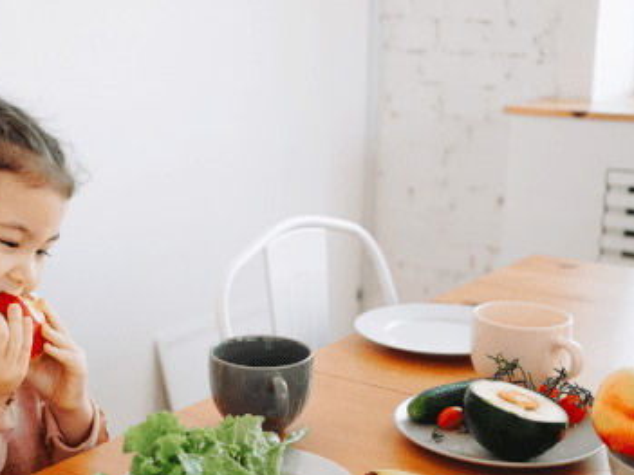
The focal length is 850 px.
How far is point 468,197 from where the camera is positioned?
119 inches

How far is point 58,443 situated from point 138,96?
1328 millimetres

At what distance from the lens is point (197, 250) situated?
247 cm

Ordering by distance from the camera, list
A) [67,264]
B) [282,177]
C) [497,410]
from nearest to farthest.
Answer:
1. [497,410]
2. [67,264]
3. [282,177]

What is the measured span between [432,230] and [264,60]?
917 millimetres

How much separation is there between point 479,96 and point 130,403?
5.08 feet

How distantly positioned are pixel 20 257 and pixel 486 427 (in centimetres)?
58

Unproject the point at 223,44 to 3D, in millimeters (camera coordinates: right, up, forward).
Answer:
(-272, 554, 2460)

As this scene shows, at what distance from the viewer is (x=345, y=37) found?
2.95 meters

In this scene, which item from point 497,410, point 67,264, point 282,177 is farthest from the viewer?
point 282,177

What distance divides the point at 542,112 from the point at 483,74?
1.24ft

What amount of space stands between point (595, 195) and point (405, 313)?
1.46m

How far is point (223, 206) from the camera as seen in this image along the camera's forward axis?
255 cm

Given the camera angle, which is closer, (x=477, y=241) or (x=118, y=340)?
(x=118, y=340)

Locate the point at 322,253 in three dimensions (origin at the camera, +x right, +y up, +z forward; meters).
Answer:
(0.01, -0.03, 1.78)

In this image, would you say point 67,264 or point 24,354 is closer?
point 24,354

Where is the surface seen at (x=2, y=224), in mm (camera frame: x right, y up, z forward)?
(-372, 15, 984)

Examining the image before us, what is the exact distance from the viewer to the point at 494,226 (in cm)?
298

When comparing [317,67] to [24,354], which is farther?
[317,67]

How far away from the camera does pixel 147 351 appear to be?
2335 millimetres

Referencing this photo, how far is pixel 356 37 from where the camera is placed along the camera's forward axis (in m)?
3.00

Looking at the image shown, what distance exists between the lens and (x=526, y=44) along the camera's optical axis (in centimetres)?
284

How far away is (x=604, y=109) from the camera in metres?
2.60
